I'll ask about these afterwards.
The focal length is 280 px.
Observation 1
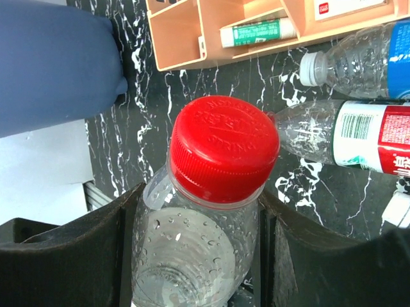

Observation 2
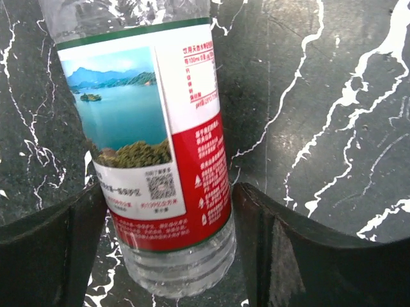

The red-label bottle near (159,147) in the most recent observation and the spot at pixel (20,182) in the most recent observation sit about 5.9 inches from each other.
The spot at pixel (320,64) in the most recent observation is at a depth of 5.7 inches.
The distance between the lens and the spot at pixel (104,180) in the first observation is 29.5 inches.
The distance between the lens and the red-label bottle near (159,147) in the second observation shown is 3.9 inches.
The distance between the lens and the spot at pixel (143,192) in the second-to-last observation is 5.0 inches.
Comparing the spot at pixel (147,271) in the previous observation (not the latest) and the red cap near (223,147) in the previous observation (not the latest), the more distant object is the spot at pixel (147,271) in the previous observation (not the latest).
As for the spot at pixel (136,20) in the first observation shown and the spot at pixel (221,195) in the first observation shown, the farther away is the spot at pixel (136,20) in the first observation shown.
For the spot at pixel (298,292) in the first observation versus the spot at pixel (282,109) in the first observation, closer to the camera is the spot at pixel (298,292) in the first observation.
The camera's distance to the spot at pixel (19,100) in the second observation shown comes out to 6.5 inches.
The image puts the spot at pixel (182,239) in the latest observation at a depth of 4.5 inches.
